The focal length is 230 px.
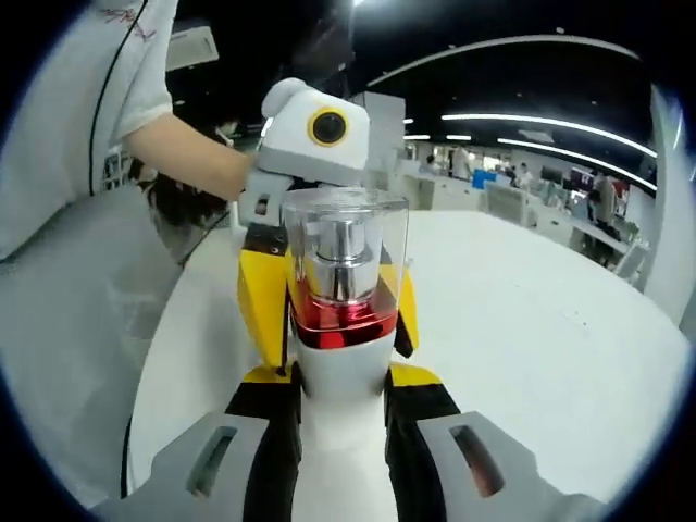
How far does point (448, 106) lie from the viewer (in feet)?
12.905

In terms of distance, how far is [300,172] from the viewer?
152mm

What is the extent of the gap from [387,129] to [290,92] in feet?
15.676

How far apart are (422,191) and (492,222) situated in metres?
2.811

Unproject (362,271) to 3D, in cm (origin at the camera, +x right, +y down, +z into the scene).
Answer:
(0.6, 0.3, 7.2)

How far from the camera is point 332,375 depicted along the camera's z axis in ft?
0.265

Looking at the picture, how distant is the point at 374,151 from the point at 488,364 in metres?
4.595

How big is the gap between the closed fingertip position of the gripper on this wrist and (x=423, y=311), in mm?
184

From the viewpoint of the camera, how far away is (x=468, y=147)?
4.531 meters

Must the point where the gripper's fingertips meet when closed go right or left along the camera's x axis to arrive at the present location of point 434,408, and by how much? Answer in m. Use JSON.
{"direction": "right", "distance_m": 0.020}

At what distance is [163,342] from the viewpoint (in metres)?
0.203

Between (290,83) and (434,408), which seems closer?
(434,408)

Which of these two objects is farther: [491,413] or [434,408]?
[491,413]

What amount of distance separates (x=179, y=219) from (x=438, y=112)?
5770mm

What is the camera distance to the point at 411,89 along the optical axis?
3.649 meters

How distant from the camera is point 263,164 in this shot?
0.468 feet

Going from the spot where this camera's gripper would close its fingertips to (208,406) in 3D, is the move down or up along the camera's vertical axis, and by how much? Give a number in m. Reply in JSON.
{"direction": "down", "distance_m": 0.070}

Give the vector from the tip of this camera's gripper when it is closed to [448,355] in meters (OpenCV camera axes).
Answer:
(0.099, 0.044, 0.086)

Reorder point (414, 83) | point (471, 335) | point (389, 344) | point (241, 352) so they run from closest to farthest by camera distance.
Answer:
point (389, 344), point (241, 352), point (471, 335), point (414, 83)

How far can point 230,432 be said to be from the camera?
5.2cm

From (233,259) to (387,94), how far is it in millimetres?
5297

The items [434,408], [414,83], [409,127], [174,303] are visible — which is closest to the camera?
[434,408]

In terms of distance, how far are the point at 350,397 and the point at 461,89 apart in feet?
16.487

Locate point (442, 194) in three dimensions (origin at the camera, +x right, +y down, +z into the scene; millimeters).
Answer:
(1268, -885, 2725)

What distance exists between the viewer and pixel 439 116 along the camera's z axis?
4402mm

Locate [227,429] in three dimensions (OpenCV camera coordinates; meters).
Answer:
(-0.037, 0.053, 0.051)

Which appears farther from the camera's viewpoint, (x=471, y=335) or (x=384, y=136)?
(x=384, y=136)
